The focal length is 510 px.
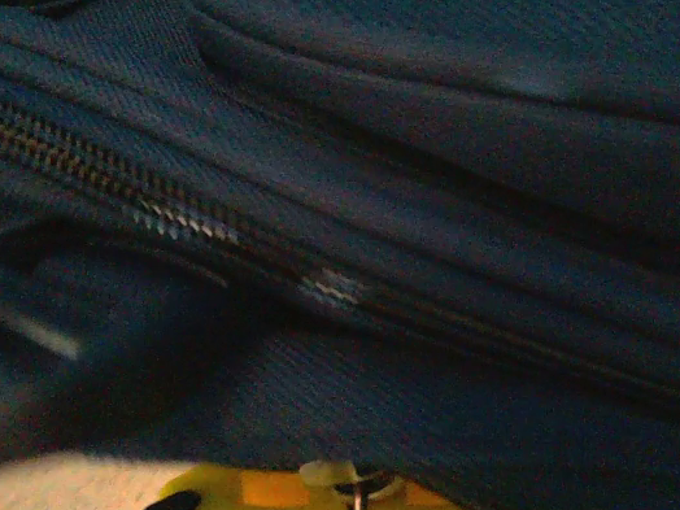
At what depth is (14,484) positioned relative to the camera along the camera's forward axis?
0.788 feet

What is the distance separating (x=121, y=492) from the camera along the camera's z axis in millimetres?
220

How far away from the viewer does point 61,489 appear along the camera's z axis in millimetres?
231

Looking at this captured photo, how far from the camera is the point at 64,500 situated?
0.229 metres
